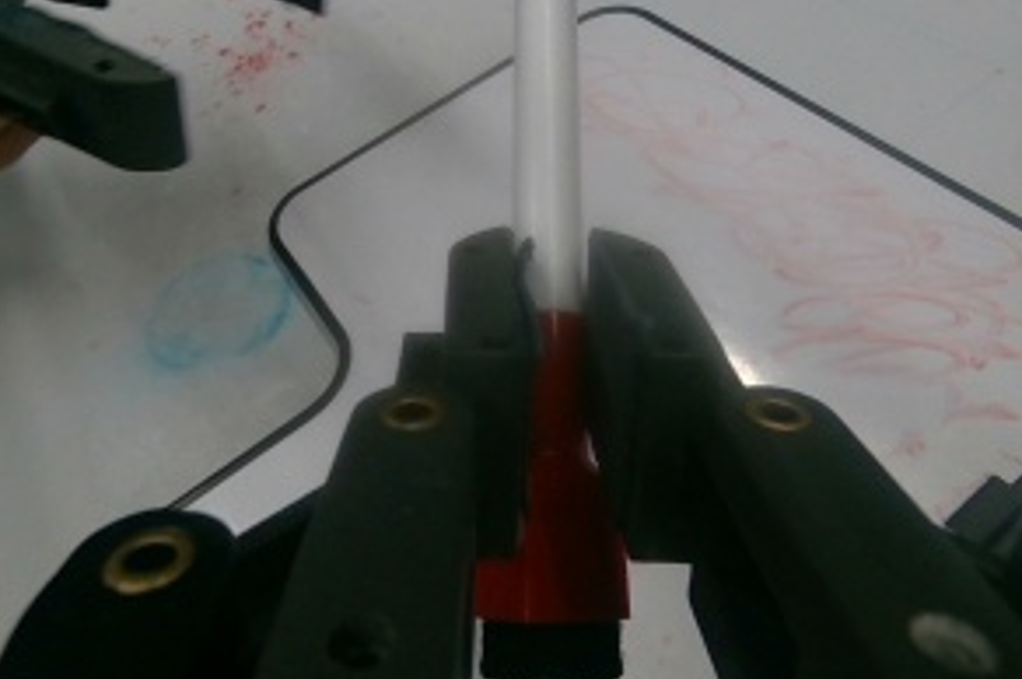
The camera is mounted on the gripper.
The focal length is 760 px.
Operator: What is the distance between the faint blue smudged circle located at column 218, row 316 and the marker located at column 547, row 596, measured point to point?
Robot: ~7.0 inches.
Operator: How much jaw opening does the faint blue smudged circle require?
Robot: ~1.8 inches.
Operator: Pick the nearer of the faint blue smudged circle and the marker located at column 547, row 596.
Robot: The marker.
